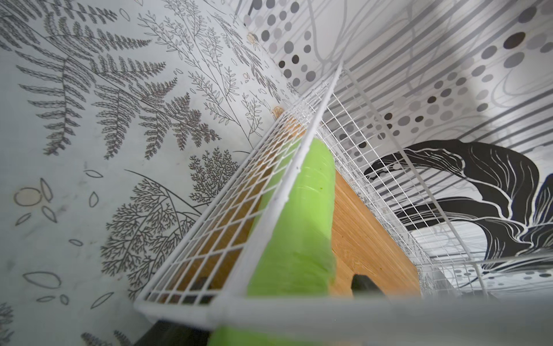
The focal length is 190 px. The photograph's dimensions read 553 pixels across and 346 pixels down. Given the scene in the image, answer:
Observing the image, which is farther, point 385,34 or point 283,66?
point 283,66

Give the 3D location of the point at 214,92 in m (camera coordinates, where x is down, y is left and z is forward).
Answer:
(-0.067, 0.058, 0.171)

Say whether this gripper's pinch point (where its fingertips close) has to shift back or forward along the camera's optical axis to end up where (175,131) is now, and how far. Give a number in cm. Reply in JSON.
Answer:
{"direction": "forward", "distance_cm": 3.8}

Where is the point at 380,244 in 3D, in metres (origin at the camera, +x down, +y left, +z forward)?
(0.085, -0.128, 0.248)

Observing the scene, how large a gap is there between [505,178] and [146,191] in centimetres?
44.6

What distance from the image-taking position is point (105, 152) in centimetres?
10.2

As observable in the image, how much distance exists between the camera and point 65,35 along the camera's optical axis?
0.11m

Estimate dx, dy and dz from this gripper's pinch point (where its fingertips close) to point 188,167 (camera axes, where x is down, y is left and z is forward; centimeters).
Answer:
(-5.5, 6.1, 3.4)

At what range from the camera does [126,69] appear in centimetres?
12.6

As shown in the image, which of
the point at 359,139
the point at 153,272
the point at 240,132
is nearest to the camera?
the point at 153,272

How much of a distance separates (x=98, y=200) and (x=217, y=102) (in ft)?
0.35

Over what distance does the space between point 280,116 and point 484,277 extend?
0.57 metres

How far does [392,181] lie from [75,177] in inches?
15.23

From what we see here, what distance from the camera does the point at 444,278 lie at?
424mm

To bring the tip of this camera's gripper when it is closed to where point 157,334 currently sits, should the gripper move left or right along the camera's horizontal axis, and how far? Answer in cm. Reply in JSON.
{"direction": "left", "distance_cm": 3.9}

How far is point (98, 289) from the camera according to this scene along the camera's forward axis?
82 mm

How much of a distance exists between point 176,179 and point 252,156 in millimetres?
64

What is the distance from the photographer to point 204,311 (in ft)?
0.20

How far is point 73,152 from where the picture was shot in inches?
3.68

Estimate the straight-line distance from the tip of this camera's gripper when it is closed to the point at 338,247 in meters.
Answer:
0.11

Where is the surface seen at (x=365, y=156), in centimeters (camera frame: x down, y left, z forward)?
(-2.7, -14.4, 32.9)

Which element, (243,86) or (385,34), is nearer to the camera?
(243,86)

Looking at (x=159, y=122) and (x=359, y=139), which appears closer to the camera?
(x=159, y=122)

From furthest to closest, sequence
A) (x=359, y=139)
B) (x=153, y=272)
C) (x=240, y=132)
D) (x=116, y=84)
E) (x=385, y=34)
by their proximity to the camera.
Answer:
(x=359, y=139) → (x=385, y=34) → (x=240, y=132) → (x=116, y=84) → (x=153, y=272)

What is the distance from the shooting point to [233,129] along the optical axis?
0.556 feet

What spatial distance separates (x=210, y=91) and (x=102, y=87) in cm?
7.3

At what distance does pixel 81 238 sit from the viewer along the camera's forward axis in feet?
0.28
